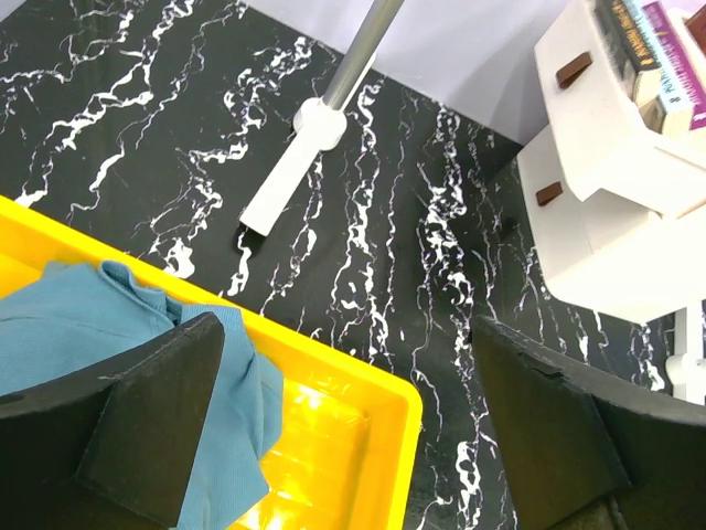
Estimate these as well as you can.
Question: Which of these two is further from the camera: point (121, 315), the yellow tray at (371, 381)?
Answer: The yellow tray at (371, 381)

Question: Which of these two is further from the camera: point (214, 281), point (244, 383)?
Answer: Point (214, 281)

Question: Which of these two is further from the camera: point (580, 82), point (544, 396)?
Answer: Point (580, 82)

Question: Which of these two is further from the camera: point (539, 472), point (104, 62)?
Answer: Point (104, 62)

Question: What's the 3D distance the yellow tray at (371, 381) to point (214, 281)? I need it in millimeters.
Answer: About 162 millimetres

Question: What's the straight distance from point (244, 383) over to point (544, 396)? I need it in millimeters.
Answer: About 243 millimetres

